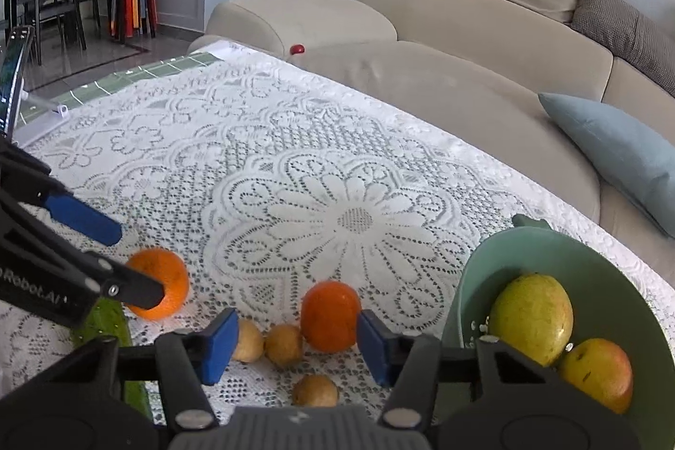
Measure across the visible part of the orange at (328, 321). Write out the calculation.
True size: about 4.3 cm
Opposite edges: (324, 352), (335, 280)
Size in pixels = sqrt((335 - 324)^2 + (352 - 280)^2) = 73 px
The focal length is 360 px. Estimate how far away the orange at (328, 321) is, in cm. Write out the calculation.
Depth = focal length * true size / size in pixels = 360 * 4.3 / 73 = 21.2 cm
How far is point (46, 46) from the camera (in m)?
2.403
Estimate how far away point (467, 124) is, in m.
0.526
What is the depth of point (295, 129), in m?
0.430
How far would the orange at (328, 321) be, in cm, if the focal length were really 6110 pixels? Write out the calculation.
Depth = focal length * true size / size in pixels = 6110 * 4.3 / 73 = 359.9 cm
